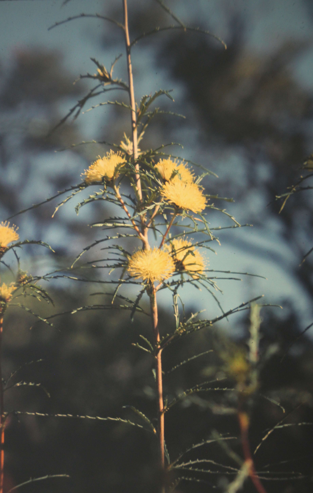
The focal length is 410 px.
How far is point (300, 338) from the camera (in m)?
0.52
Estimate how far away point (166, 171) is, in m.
0.39
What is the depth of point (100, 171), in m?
0.37
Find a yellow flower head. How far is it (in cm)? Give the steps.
Location: (151, 265)
Edges: (128, 265), (174, 265)
Size in pixels = 174 − 128 = 46 px
True size ≈ 4.1 cm
Distance from the camera = focal length × true size / size in pixels = 410 × 4.1 / 46 = 36.5 cm
